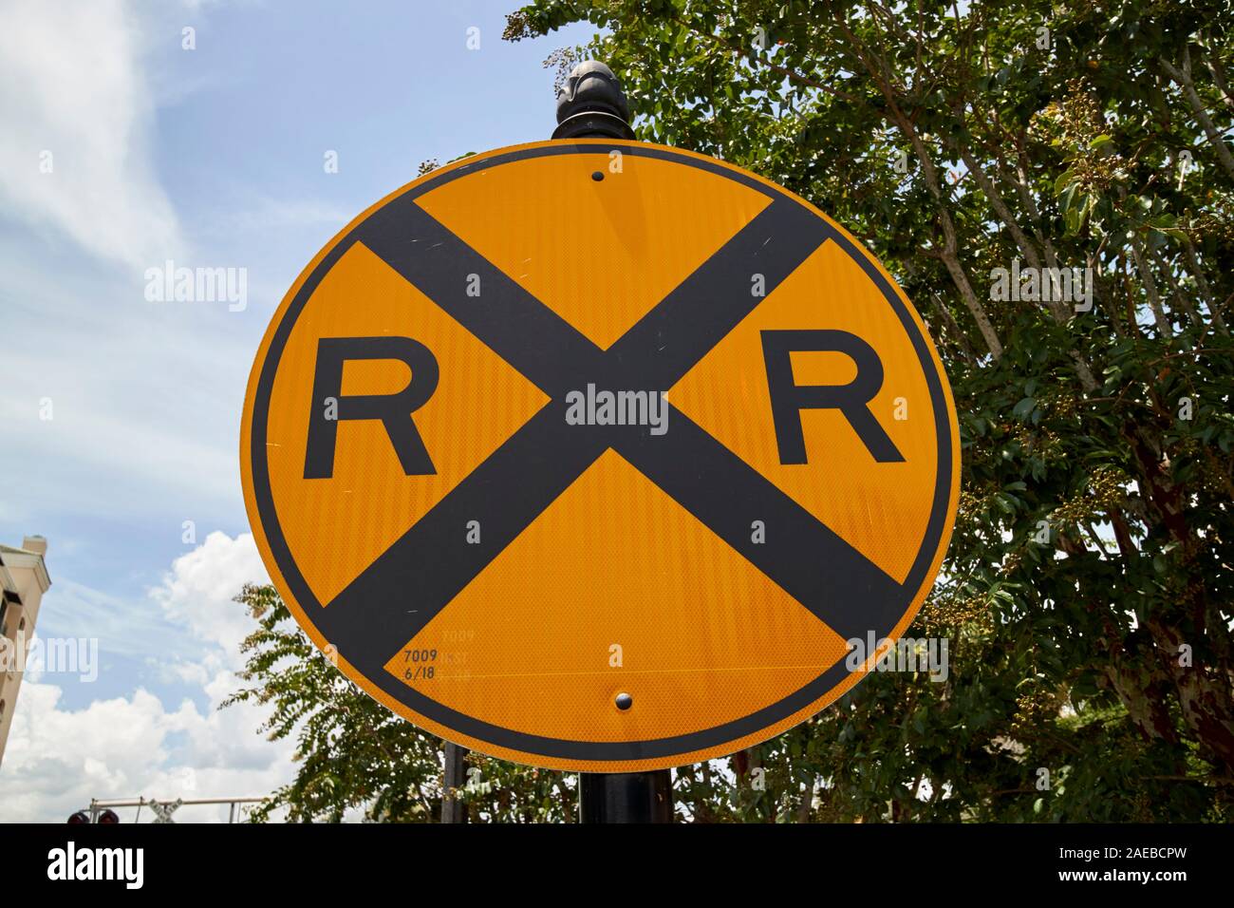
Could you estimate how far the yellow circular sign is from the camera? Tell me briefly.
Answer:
Close to 1.49 m.
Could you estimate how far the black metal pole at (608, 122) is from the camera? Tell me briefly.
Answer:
Close to 1.80 m.
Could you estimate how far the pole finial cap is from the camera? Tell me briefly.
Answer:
Close to 1.82 m.
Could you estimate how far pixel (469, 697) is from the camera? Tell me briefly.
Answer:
Close to 1.39 m.
